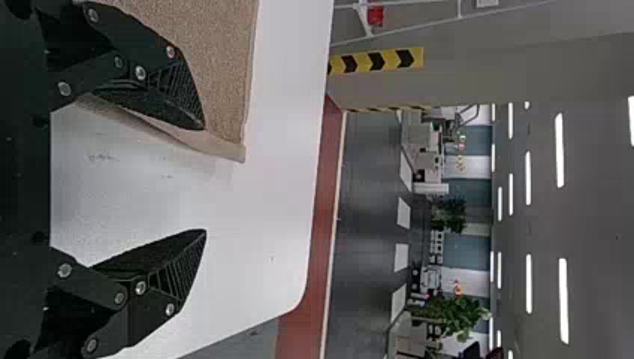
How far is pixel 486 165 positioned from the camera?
1381.3 centimetres

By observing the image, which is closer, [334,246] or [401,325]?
[334,246]

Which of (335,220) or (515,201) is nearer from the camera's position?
(335,220)

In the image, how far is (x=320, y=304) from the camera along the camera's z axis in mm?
2853

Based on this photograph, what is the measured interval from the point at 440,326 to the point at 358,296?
16.959 feet

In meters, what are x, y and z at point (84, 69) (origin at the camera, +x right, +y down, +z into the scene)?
(-0.088, -0.040, 0.120)

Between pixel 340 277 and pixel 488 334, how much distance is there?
1224.3 cm

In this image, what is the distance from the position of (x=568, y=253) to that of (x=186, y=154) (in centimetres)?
625.5

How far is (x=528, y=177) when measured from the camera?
770.8cm

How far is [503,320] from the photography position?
10230 millimetres

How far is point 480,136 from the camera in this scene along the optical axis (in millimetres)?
13735

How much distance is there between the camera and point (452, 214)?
14368 millimetres

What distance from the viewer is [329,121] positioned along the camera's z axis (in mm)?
2868

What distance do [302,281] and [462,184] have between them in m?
15.12

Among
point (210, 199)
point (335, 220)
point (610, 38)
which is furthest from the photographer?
point (335, 220)

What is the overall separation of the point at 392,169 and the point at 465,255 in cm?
1075.6

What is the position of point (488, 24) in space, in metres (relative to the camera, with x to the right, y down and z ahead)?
(0.989, -0.913, 1.914)

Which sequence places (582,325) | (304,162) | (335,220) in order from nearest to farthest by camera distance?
(304,162), (335,220), (582,325)

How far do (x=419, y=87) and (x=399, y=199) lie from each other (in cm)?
446.8

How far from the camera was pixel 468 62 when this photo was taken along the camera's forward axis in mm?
2025

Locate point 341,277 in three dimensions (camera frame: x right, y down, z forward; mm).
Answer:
(206, 1035, 3382)

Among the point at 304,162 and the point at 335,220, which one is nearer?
the point at 304,162

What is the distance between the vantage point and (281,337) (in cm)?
228.4
